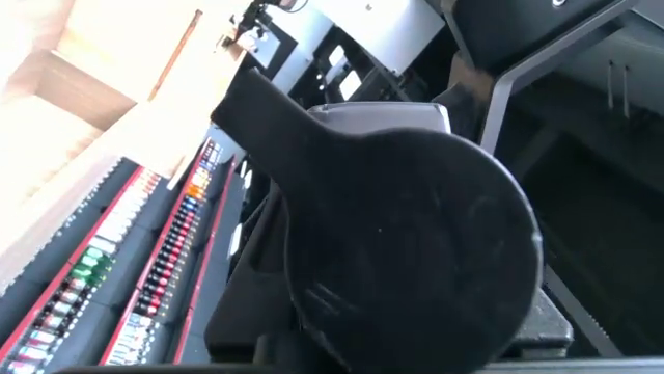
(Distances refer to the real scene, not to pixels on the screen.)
point (68, 76) → point (24, 155) length: 266 mm
point (147, 56) depth value: 926 mm
distance camera to point (169, 85): 995 mm
point (24, 155) depth: 757 mm
estimated depth of point (116, 83): 946 mm
point (87, 84) range from camera: 917 mm
